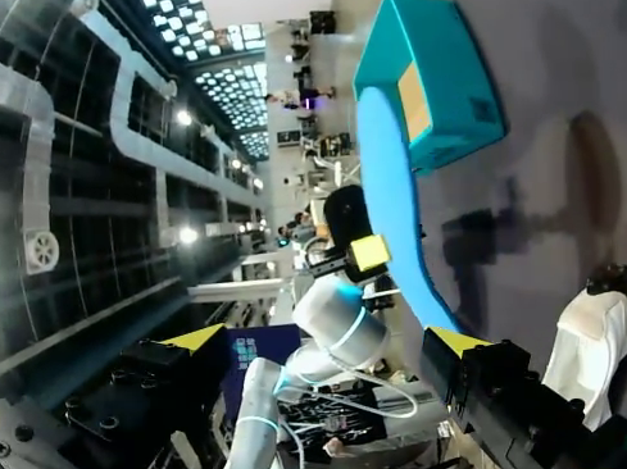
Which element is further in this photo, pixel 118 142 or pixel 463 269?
pixel 118 142

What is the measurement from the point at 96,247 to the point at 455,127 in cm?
614.7

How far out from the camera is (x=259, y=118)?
7418 mm

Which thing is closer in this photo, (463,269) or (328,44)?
(463,269)

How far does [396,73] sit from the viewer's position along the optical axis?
2.016ft

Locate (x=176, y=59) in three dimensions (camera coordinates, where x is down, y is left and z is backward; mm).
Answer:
(-4863, 3922, -5680)

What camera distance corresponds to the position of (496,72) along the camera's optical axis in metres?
0.295

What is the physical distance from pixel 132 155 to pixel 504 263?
6.630m

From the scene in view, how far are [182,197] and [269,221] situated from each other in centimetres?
258.3

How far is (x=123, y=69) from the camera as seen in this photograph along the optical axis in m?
4.069

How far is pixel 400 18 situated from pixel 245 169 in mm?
7803

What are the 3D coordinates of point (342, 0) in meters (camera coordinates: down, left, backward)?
(-4.001, -0.440, -3.305)

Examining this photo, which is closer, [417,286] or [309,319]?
[417,286]

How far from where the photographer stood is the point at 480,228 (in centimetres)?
43.2

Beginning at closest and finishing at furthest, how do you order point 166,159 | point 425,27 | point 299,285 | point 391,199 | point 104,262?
point 391,199 → point 425,27 → point 299,285 → point 104,262 → point 166,159

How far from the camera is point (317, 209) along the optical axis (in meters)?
2.924

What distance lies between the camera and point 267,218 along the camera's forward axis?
7.714 m

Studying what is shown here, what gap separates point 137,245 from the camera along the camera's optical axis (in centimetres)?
537.1

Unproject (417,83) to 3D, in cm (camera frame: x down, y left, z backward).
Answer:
(-37.5, -25.3, -55.9)

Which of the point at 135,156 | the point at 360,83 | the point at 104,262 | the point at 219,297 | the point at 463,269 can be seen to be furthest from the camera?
the point at 219,297

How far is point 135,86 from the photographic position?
4719 mm

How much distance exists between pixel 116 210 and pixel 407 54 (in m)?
6.243

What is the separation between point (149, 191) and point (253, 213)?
3.222m
